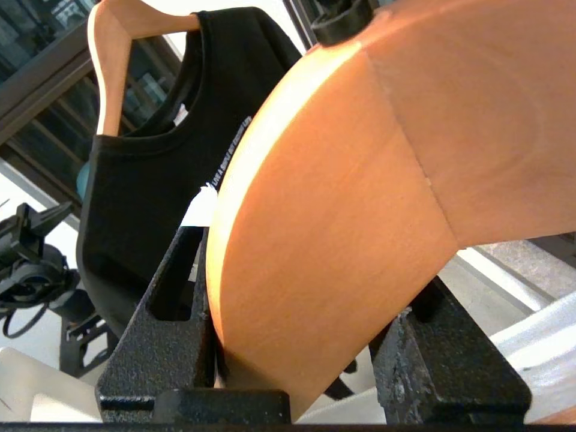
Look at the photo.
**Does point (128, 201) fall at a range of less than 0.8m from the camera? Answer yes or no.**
Yes.

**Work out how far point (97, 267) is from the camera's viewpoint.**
0.401m from the camera.

